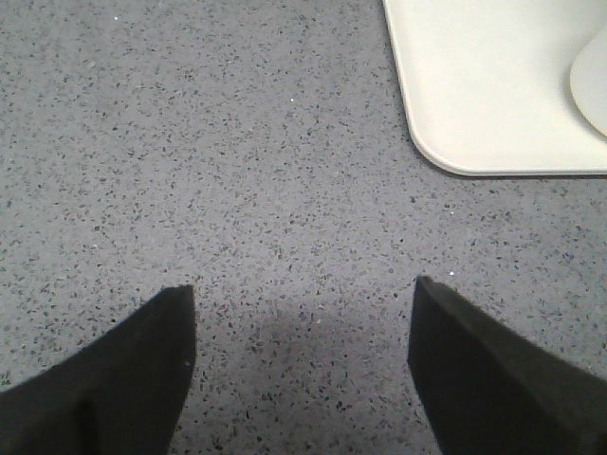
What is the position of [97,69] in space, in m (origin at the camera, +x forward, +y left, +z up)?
(0.293, 0.129, 0.086)

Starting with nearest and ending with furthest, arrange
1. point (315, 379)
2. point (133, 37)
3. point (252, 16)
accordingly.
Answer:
point (315, 379), point (133, 37), point (252, 16)

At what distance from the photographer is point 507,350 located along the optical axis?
8.0 cm

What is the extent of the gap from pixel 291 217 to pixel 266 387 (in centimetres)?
8.9

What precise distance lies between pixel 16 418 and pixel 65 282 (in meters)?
0.186

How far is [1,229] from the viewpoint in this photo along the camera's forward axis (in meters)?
0.239

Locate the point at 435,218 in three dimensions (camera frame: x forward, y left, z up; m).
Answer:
(0.267, -0.075, -0.007)

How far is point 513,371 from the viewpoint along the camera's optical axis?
0.243 feet

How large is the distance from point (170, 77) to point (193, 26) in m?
0.048

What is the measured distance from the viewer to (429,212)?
0.880 feet

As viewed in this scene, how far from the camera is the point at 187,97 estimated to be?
0.951 feet

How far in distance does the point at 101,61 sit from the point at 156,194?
105mm

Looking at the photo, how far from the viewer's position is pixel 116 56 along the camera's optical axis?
29.9 cm

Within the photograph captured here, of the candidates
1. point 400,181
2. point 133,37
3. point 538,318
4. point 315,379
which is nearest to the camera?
point 315,379

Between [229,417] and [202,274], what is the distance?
6.9 cm

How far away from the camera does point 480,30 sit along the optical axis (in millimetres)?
342

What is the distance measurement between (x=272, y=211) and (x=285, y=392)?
0.094m

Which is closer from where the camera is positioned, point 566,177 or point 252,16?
point 566,177

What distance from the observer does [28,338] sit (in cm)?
21.6

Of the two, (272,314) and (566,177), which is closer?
(272,314)

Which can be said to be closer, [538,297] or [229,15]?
[538,297]

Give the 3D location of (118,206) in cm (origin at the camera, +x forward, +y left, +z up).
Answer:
(25.1, 10.0, 0.0)

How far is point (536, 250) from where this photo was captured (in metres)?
0.263
